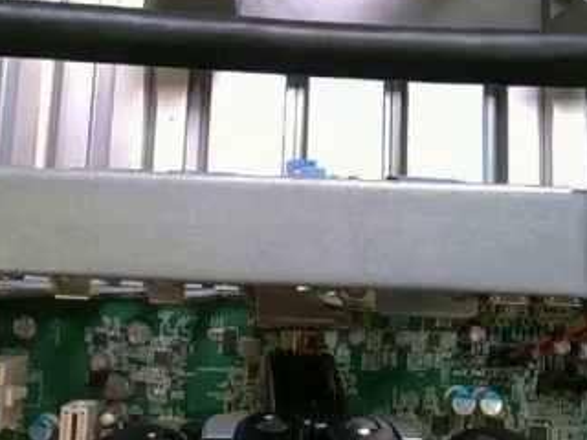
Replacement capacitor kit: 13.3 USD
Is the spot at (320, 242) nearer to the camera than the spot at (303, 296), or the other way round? The spot at (303, 296) and the spot at (320, 242) differ in depth, and the closer of them is the spot at (320, 242).
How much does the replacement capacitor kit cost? 13.3 USD
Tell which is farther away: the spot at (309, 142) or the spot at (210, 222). Comparing how far the spot at (309, 142) and the spot at (210, 222) are from the camera, the farther is the spot at (309, 142).
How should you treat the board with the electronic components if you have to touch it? Gently, by its edges, avoiding static
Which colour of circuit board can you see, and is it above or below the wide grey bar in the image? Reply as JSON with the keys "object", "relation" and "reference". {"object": "green circuit board", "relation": "below", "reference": "wide grey bar"}
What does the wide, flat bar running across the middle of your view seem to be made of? Metal
